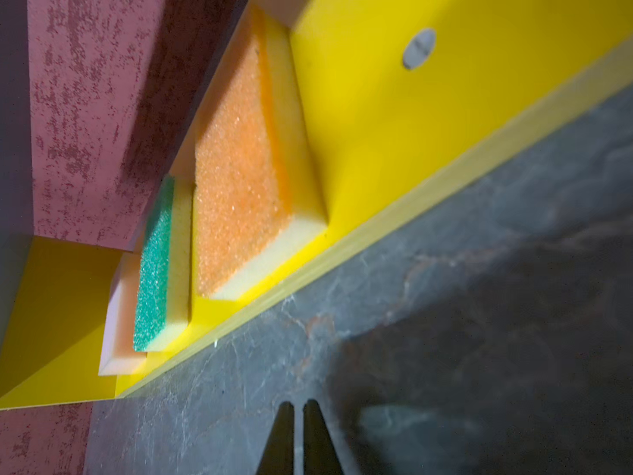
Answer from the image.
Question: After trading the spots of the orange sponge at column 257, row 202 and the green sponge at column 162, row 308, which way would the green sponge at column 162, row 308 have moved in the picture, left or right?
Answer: right

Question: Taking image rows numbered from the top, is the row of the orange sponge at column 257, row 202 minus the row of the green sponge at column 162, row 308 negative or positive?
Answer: negative

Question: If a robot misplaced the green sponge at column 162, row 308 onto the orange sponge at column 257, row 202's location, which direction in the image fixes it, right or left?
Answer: left

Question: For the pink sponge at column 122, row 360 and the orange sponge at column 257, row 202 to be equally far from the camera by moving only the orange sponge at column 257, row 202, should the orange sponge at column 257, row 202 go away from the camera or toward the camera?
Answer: away from the camera

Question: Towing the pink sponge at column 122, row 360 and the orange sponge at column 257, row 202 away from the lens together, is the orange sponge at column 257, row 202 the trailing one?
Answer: yes

